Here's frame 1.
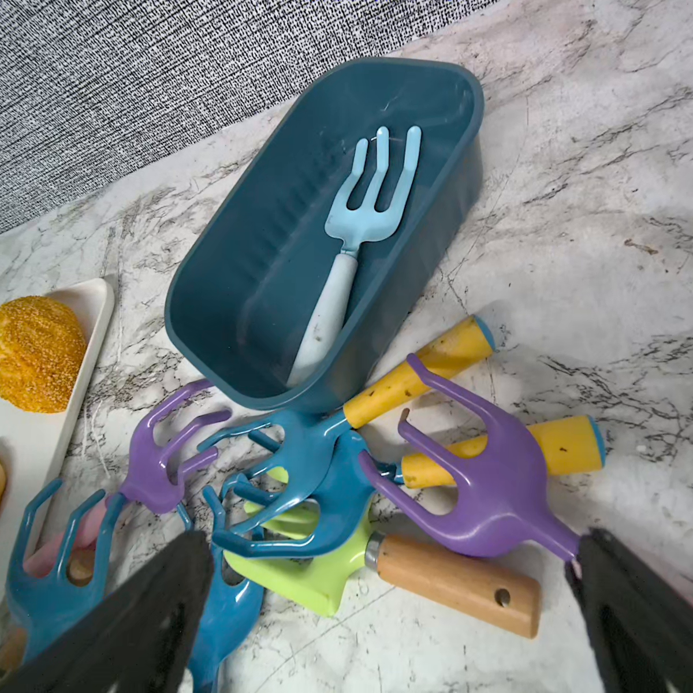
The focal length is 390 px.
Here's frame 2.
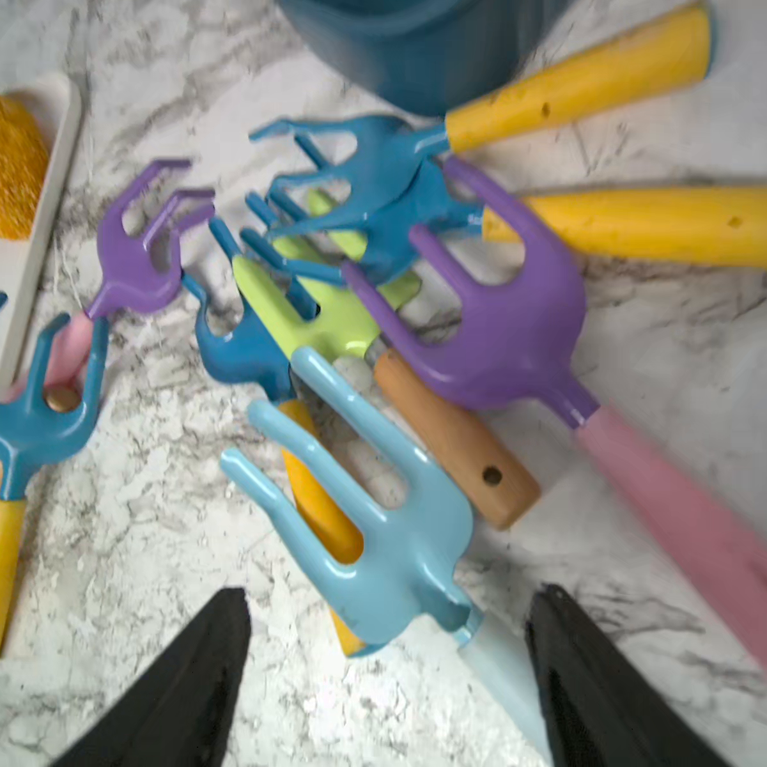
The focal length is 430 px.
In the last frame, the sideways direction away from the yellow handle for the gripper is left.
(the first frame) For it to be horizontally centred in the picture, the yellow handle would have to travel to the left.
